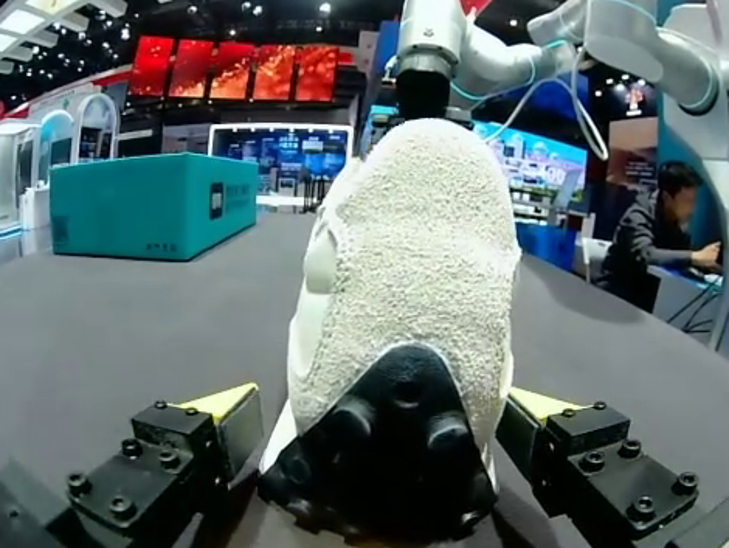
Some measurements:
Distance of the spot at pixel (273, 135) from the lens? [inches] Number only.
207.7
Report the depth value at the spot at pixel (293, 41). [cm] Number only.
464.5
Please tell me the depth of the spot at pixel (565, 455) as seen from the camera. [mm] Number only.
59
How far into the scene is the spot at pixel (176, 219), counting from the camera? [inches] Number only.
14.6
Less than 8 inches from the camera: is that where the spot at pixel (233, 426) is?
yes
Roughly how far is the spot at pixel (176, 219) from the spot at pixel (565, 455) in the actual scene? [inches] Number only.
17.4
